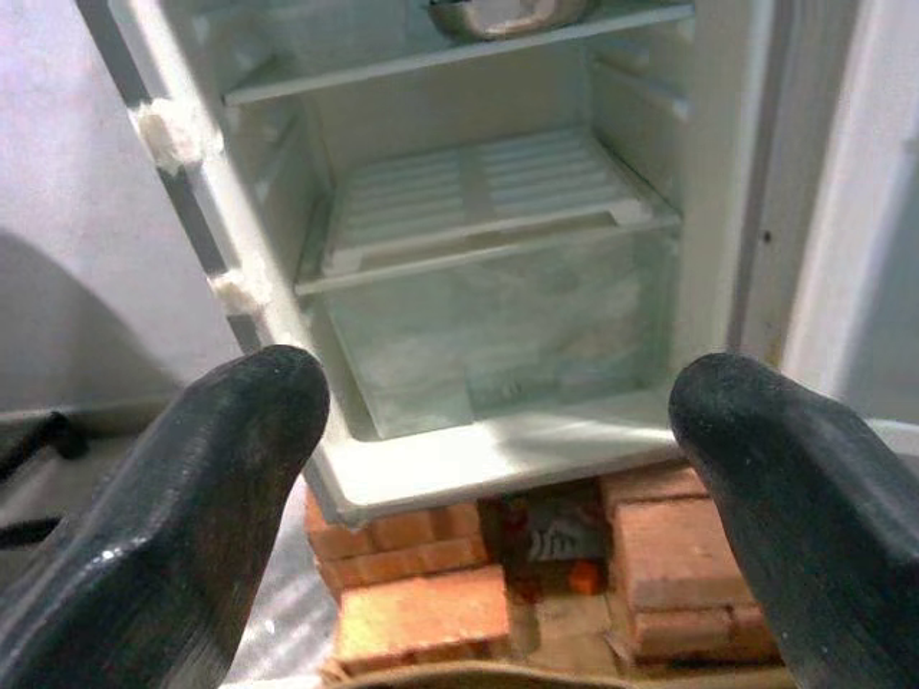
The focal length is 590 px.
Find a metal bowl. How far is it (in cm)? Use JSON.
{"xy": [464, 20], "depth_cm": 47.0}
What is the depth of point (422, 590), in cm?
74.5
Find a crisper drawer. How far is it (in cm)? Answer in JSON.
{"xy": [563, 323], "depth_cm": 64.9}
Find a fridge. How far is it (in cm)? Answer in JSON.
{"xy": [506, 230], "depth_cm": 57.8}
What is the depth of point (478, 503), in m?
0.705
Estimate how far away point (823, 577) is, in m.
0.066
